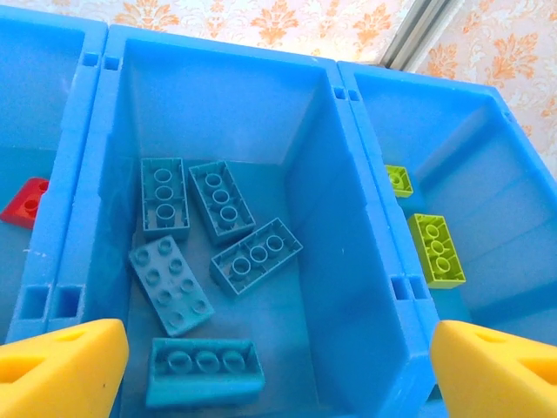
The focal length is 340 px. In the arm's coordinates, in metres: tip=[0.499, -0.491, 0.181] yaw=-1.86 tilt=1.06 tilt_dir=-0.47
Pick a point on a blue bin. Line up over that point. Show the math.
Blue bin: pixel (365, 226)
Spot straight below the gripper: (216, 385)
Offset right in the image ≈ 0.064 m
Offset up in the image ≈ 0.072 m
Image right, in the arm's axes = (cos(yaw), sin(yaw)) = (cos(-1.86), sin(-1.86)) = (-0.285, -0.958)
Image up, in the arm's axes = (-sin(yaw), cos(yaw)) = (0.958, -0.285)
Move = offset right × image right + offset up × image up = 0.064 × (-0.285, -0.958) + 0.072 × (0.958, -0.285) = (0.051, -0.082) m
Target = tip + move = (0.499, -0.491) + (0.051, -0.082) = (0.550, -0.573) m
Length of the move = √(0.051² + (-0.082)²) = 0.097 m
Lined up before the move (within 0.02 m)? 0.097 ≥ 0.02, so no
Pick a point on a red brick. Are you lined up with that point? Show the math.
Red brick: pixel (26, 203)
Spot straight below the gripper: (216, 385)
Offset right in the image ≈ -0.137 m
Offset up in the image ≈ 0.109 m
Image right, in the arm's axes = (cos(yaw), sin(yaw)) = (cos(-1.86), sin(-1.86)) = (-0.285, -0.958)
Image up, in the arm's axes = (-sin(yaw), cos(yaw)) = (0.958, -0.285)
Move = offset right × image right + offset up × image up = -0.137 × (-0.285, -0.958) + 0.109 × (0.958, -0.285) = (0.143, 0.100) m
Target = tip + move = (0.499, -0.491) + (0.143, 0.100) = (0.642, -0.391) m
Length of the move = √(0.143² + 0.100²) = 0.174 m
Lined up (within 0.02 m)? 0.174 ≥ 0.02, so no
